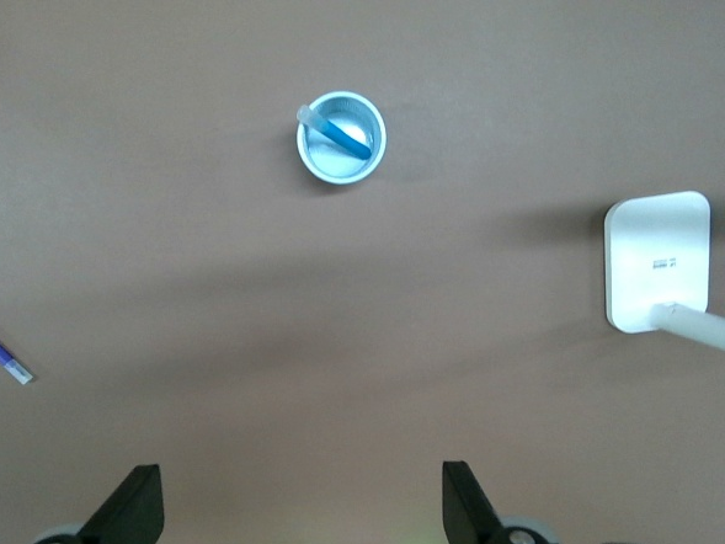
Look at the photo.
Q1. Is a blue marker visible? Yes or no?
A1. yes

